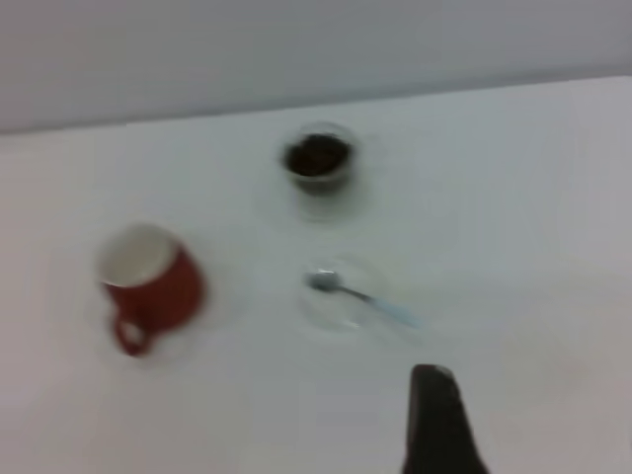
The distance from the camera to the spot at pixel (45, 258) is 696 millimetres.
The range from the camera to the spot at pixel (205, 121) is 795 millimetres.
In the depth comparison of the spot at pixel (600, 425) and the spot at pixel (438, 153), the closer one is the spot at pixel (600, 425).
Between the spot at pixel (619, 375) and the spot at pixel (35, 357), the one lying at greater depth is the spot at pixel (35, 357).
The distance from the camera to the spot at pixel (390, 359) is 548 millimetres.
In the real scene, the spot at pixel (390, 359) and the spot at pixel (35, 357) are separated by 361 millimetres, point to point.
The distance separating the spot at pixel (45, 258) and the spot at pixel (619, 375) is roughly 600 millimetres.
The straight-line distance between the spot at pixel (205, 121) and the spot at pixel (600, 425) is 572 millimetres.
